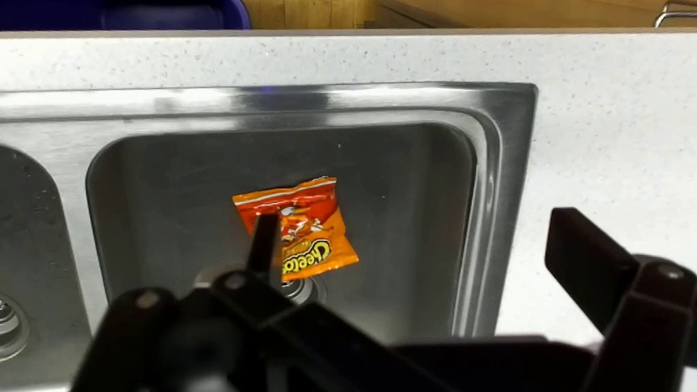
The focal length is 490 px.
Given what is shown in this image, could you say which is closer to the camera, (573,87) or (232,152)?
(573,87)

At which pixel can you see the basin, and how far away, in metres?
[411, 219], 0.638 metres

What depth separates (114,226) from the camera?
1.590 ft

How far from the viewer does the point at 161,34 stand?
37.4 cm

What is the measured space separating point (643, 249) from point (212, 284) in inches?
22.97

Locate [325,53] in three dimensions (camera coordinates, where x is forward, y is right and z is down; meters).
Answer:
(0.402, -0.020, -0.117)

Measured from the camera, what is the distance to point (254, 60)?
0.393m

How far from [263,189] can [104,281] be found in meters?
0.201

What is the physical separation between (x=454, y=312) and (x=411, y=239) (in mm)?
116

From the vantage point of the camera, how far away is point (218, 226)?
59.8 cm

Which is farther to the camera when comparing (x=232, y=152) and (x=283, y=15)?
(x=283, y=15)

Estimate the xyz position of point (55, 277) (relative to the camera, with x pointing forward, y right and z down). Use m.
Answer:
(0.587, -0.356, 0.099)

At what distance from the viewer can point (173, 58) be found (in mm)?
379

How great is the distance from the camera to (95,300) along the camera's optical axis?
0.469 m

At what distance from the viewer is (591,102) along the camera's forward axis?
473mm

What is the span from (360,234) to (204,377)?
1.771 feet

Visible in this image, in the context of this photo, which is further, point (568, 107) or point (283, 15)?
point (283, 15)

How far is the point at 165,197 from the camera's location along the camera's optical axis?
22.28 inches
